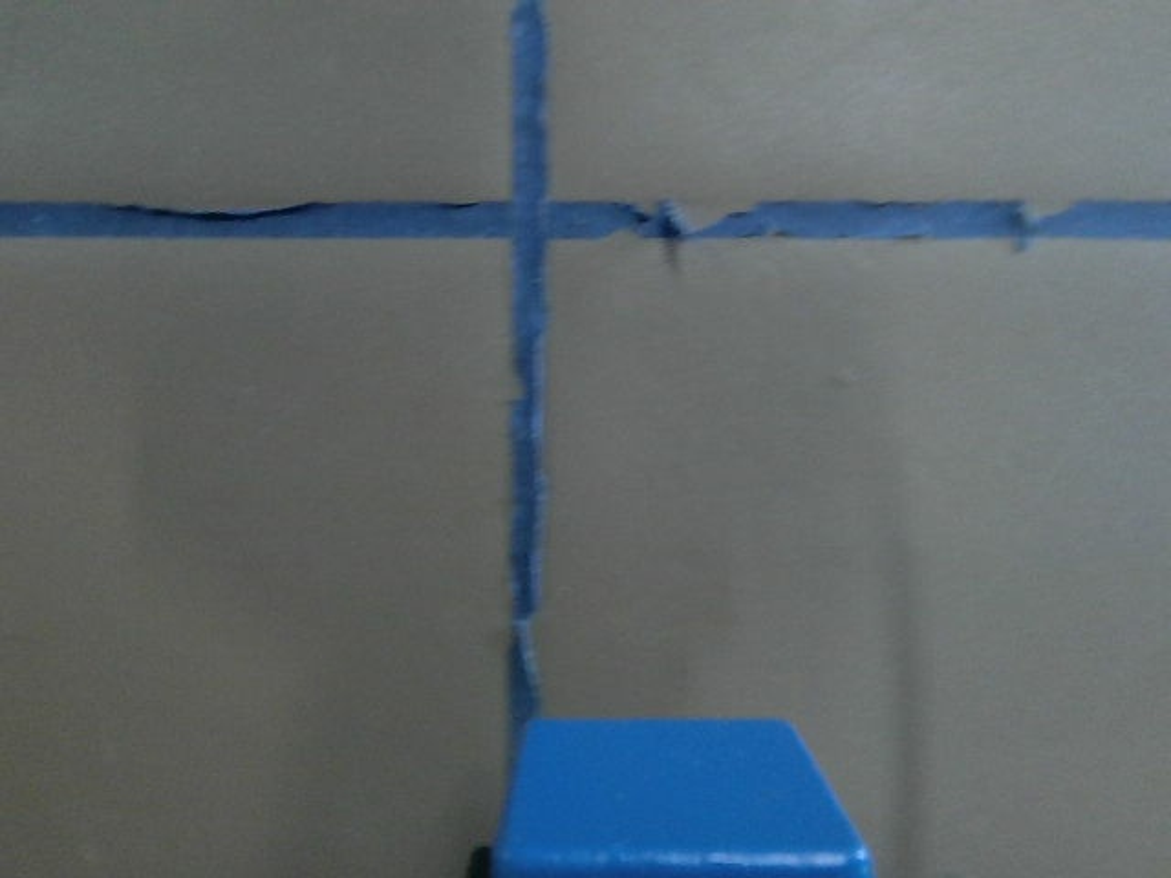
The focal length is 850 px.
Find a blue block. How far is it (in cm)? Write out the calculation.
Location: (579, 827)
Endpoints: (511, 799), (835, 799)
Span in pixels = 835 - 511 = 324 px
Actual span ≈ 5.4 cm
Distance from the camera = focal length × actual span / span in pixels = 850 × 5.4 / 324 = 14.2 cm
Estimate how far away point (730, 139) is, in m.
0.217
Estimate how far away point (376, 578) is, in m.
0.218
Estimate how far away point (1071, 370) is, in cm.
21.0
